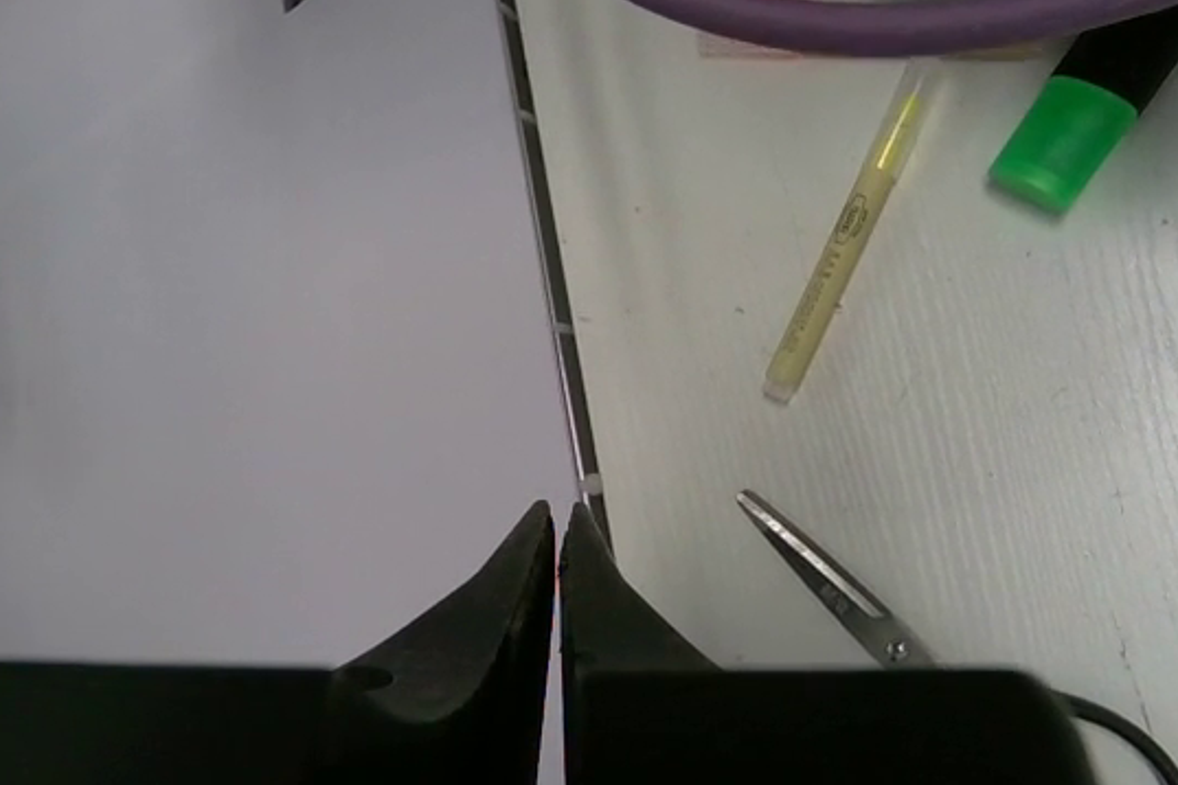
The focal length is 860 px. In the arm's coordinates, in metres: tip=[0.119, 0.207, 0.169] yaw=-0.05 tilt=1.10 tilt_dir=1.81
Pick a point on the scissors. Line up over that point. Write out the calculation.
Scissors: at (861, 612)
Going straight down, the gripper lands at: (807, 538)
Error right in the image ≈ 0.016 m
Error up in the image ≈ -0.024 m
Image right, in the arm's axes = (cos(yaw), sin(yaw)) = (cos(-0.05), sin(-0.05)) = (0.999, -0.050)
Image up, in the arm's axes = (-sin(yaw), cos(yaw)) = (0.050, 0.999)
Move = error right × image right + error up × image up = 0.016 × (0.999, -0.050) + (-0.024) × (0.050, 0.999) = (0.015, -0.025) m
New position = tip + move = (0.119, 0.207) + (0.015, -0.025) = (0.134, 0.182) m
Length of the move = √(0.015² + (-0.025)²) = 0.029 m
Already lined up (within 0.02 m)? 0.029 ≥ 0.02, so no
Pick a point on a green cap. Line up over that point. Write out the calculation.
Green cap: at (1073, 126)
Going straight down, the gripper lands at: (807, 538)
Error right in the image ≈ 0.085 m
Error up in the image ≈ 0.116 m
Image right, in the arm's axes = (cos(yaw), sin(yaw)) = (cos(-0.05), sin(-0.05)) = (0.999, -0.050)
Image up, in the arm's axes = (-sin(yaw), cos(yaw)) = (0.050, 0.999)
Move = error right × image right + error up × image up = 0.085 × (0.999, -0.050) + 0.116 × (0.050, 0.999) = (0.091, 0.112) m
New position = tip + move = (0.119, 0.207) + (0.091, 0.112) = (0.210, 0.319) m
Length of the move = √(0.091² + 0.112²) = 0.144 m
Already lined up (within 0.02 m)? 0.144 ≥ 0.02, so no
